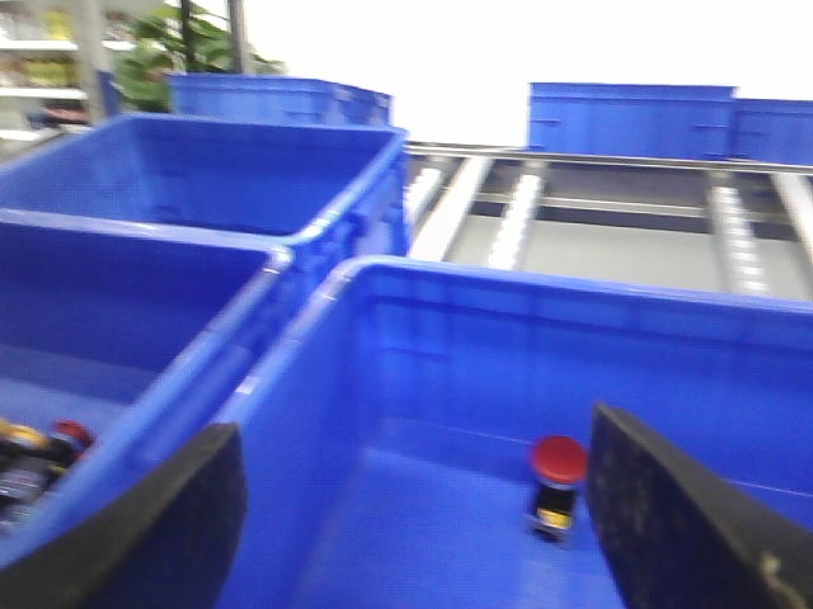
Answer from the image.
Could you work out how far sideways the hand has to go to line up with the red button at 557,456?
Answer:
0.099 metres to the right.
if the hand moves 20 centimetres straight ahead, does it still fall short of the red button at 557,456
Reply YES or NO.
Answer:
YES
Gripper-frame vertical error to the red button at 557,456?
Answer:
0.183 metres down.
